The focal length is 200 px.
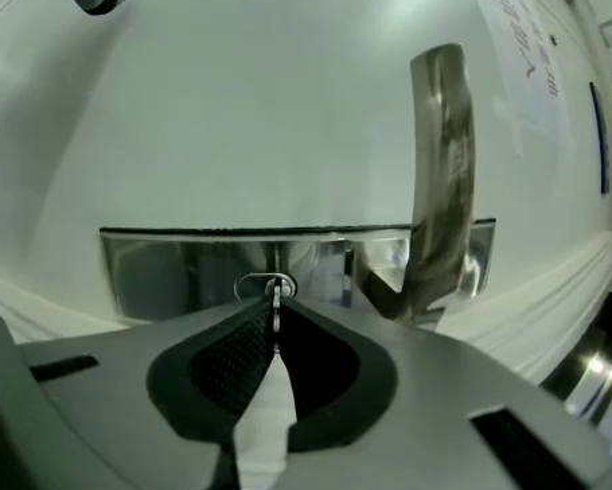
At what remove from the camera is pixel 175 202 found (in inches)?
4.74

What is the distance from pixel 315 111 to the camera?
117 millimetres

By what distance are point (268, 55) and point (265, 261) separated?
14.6 cm

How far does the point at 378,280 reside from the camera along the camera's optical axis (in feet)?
0.451

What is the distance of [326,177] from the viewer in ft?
0.429

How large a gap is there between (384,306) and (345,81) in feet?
0.501

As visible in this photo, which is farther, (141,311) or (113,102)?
(141,311)

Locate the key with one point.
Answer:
[276, 292]

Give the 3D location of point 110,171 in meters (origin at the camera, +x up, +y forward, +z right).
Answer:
(0.049, 0.105, -0.146)

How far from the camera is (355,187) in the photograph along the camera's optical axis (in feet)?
0.445

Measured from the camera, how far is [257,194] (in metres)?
0.128

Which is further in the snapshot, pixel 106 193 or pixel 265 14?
pixel 106 193

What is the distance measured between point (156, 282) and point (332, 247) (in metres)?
0.132

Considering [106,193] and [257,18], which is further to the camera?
[106,193]

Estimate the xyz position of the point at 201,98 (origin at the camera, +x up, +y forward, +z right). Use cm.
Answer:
(9.6, 10.2, -6.9)

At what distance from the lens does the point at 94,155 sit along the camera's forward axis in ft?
0.322

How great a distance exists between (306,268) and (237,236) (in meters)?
0.053

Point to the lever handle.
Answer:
[441,172]

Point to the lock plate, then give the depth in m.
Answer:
(182, 265), 0.130 m

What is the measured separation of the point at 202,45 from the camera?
8.9cm
